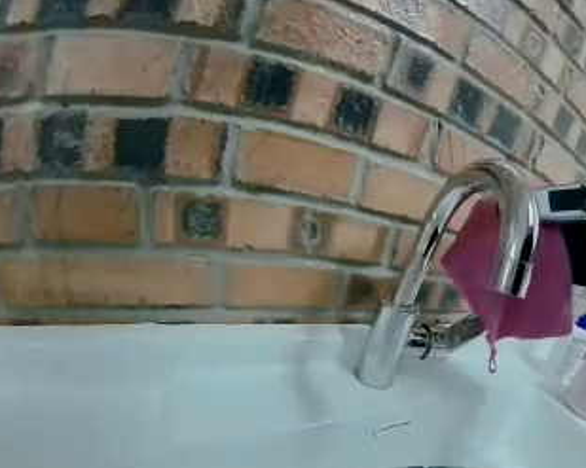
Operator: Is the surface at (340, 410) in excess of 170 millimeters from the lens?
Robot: Yes.
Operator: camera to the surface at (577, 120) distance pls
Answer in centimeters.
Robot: It's about 30.6 centimeters away.
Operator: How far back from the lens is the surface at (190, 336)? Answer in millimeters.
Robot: Estimated at 302 millimeters.
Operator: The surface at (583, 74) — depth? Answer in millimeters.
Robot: Depth: 285 millimeters.
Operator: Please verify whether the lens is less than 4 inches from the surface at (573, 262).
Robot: No.
